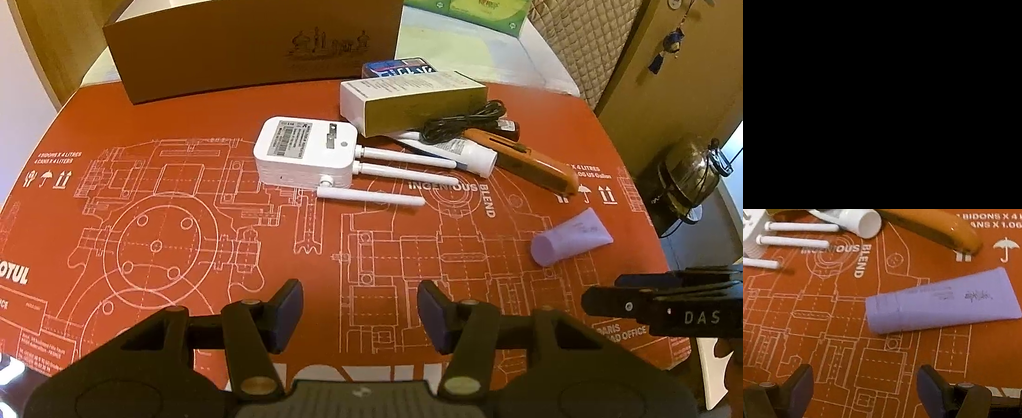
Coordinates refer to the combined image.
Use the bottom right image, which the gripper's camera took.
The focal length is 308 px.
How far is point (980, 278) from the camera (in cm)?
21.7
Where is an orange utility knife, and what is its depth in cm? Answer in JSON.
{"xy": [919, 219], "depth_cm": 24.2}
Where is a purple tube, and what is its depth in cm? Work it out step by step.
Pixel: (944, 300)
Endpoints: (940, 281), (945, 326)
Span in pixels = sqrt((945 - 940)**2 + (326 - 281)**2) = 45 px
Actual span ~ 3.2 cm
Depth = focal length * actual span / span in pixels = 308 * 3.2 / 45 = 21.9 cm
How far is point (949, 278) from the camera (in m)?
0.239
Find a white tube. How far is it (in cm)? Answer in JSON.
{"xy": [858, 219], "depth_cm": 27.0}
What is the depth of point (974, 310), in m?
0.204
